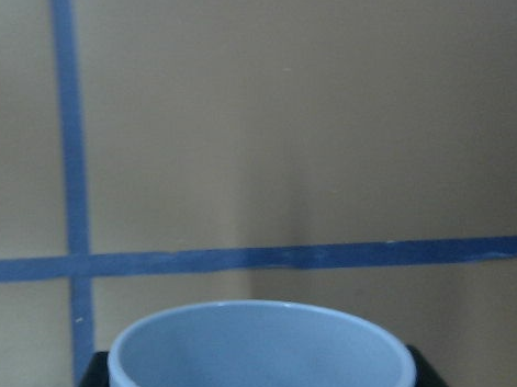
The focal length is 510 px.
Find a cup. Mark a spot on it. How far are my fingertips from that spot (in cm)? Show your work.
Where the fingertips would meet: pixel (252, 367), depth: about 16.0 cm
Cup: pixel (235, 373), depth: about 16.3 cm
Forward = object depth - fingertip depth = 16.3 - 16.0 = 0.3 cm
Right of the fingertips: about -0.5 cm
Down from the fingertips: about 0.3 cm
Straight-line distance = sqrt(forward^2 + right^2 + down^2) = sqrt(0.3^2 + (-0.5)^2 + 0.3^2) = 0.7 cm
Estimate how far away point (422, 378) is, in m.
0.13
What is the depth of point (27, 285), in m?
0.22
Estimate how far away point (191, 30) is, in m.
0.22
